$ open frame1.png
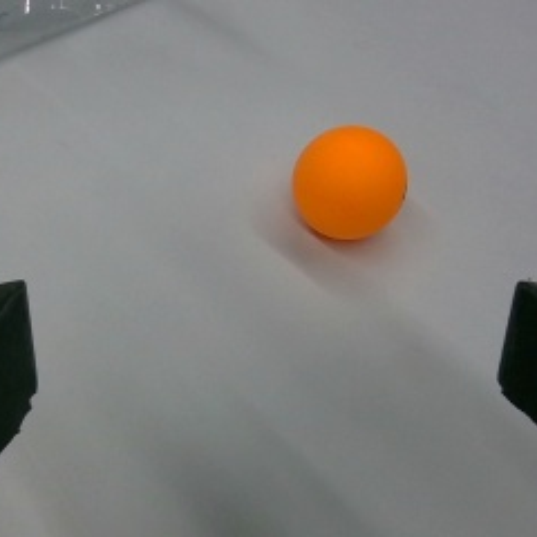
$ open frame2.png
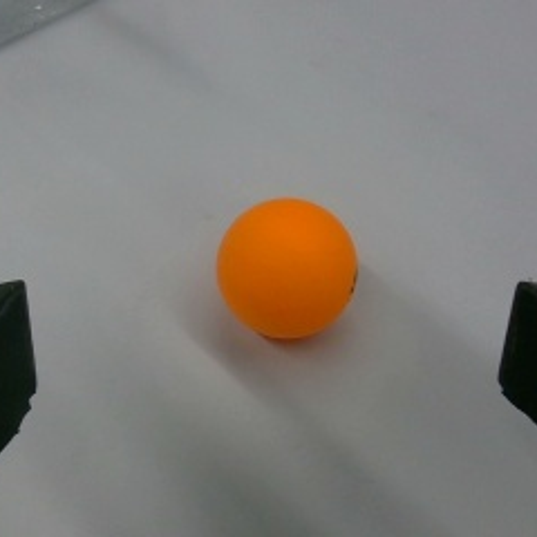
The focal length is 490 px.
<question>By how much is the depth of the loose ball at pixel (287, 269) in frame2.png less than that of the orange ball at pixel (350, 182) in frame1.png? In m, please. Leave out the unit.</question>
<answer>0.04</answer>
